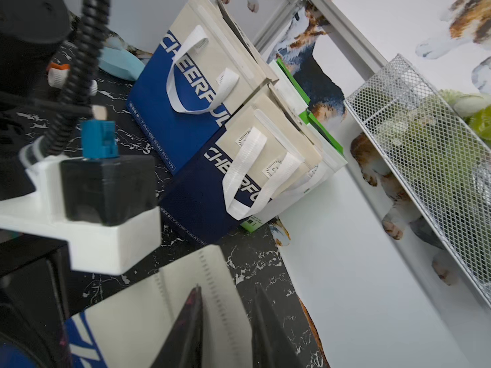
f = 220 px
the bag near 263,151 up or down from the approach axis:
Down.
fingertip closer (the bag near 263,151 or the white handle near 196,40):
The bag.
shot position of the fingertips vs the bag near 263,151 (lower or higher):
Lower.
